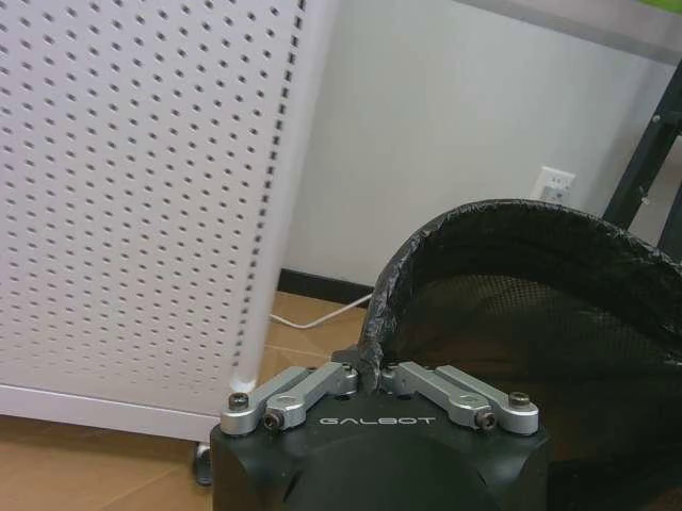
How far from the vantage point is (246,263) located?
1.345 feet

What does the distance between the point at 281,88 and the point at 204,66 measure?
63 millimetres

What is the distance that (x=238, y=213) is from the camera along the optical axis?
1.257 ft

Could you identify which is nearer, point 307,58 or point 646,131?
point 307,58

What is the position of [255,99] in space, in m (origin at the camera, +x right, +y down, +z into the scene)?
(-0.074, -0.136, 0.346)

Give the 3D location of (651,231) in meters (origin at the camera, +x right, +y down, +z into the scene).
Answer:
(0.742, -0.076, 1.005)

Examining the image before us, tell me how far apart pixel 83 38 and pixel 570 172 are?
94.4 centimetres

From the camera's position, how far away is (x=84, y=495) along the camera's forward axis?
0.459m

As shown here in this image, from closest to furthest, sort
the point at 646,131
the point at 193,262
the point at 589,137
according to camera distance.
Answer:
the point at 193,262
the point at 646,131
the point at 589,137

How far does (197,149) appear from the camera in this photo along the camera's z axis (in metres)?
0.356

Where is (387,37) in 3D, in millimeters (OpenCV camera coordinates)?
(84, -441, 813)

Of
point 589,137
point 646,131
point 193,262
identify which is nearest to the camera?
point 193,262

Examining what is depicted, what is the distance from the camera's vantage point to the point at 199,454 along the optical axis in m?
0.491

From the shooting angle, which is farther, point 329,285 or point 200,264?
point 329,285

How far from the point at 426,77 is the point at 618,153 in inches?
18.54

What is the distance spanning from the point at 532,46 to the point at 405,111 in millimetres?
279

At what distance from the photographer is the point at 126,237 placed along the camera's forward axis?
0.382 m

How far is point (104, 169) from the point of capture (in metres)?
0.357

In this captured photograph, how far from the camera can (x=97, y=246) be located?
1.258ft

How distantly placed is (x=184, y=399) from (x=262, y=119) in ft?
1.020

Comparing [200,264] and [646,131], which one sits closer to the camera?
[200,264]

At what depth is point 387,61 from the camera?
829mm

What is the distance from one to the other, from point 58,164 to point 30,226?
2.64 inches
